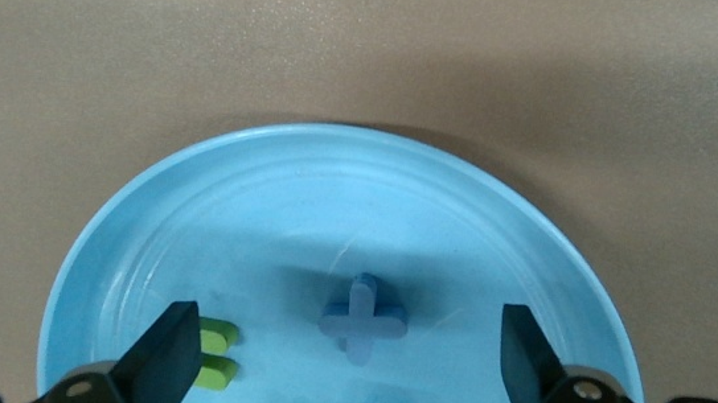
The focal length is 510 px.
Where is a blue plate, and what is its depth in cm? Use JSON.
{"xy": [255, 225], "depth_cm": 18.0}
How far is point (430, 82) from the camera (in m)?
0.17
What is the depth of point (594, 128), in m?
0.17
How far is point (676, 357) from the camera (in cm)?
17.5
